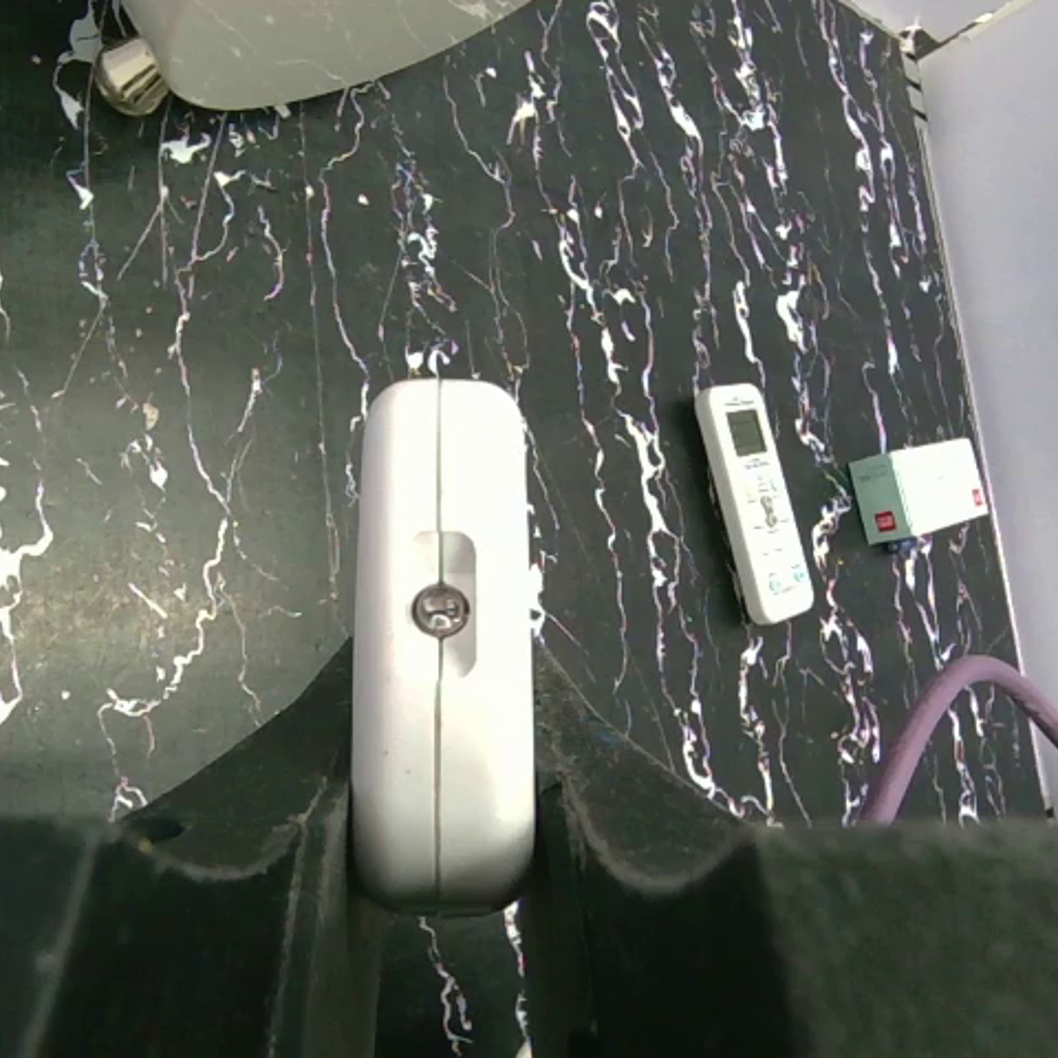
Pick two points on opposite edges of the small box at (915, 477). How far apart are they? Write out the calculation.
Actual span ≈ 5.7 cm
Edge pixels: (908, 447), (930, 533)
Apparent span = sqrt((930 - 908)^2 + (533 - 447)^2) = 89 px
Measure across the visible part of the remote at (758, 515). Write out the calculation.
Actual span ≈ 13.1 cm
Edge pixels: (726, 386), (784, 619)
Apparent span = sqrt((784 - 726)^2 + (619 - 386)^2) = 240 px
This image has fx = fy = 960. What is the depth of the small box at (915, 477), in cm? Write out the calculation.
Distance from the camera = focal length * actual span / apparent span = 960 * 5.7 / 89 = 61.5 cm
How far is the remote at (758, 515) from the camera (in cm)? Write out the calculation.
Distance from the camera = focal length * actual span / apparent span = 960 * 13.1 / 240 = 52.4 cm
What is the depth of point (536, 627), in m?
0.433
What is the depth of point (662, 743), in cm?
47.0
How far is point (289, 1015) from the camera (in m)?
0.071
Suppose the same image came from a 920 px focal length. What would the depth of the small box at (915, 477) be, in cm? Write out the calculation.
Distance from the camera = focal length * actual span / apparent span = 920 * 5.7 / 89 = 58.9 cm
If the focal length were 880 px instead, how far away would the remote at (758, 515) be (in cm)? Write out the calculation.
Distance from the camera = focal length * actual span / apparent span = 880 * 13.1 / 240 = 48.0 cm
